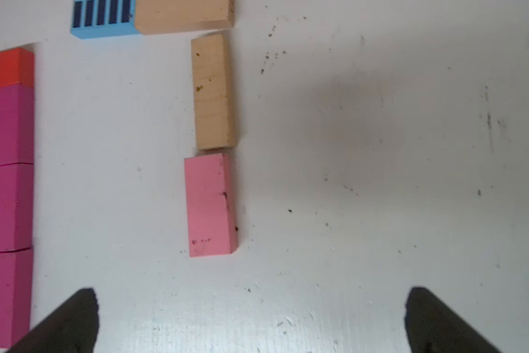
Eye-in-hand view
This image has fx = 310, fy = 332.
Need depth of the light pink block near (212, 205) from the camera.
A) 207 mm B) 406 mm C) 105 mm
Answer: A
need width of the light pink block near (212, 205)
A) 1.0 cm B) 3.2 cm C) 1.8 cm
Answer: B
